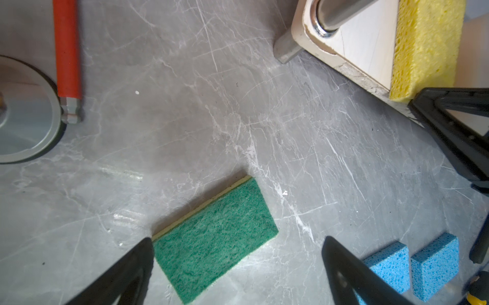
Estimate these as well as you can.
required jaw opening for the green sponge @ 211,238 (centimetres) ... 7.0
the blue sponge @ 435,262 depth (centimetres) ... 31.4
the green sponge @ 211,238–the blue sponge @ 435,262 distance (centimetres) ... 43.0
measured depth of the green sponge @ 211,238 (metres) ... 0.168
